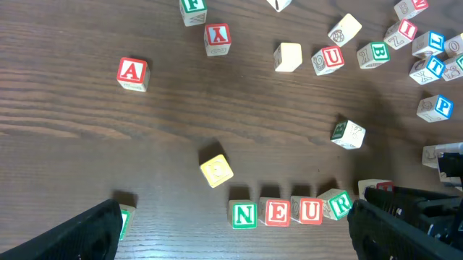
- Measuring x from the photo's centre, increasing to the right, is the blue-lettered cube at (435, 110)'s horizontal error negative or positive?
- positive
- Would the blue-lettered cube at (435, 110) have to move leftward in the image to sit directly above or below the block at (215, 169)?
- yes
- If someone viewed this photo upside down, would the block at (215, 169) look lower than the blue-lettered cube at (435, 110) to them?
- no
- If the image is read out row by row starting from the top, is the block at (215, 169) reached after the blue-lettered cube at (435, 110)?
- yes
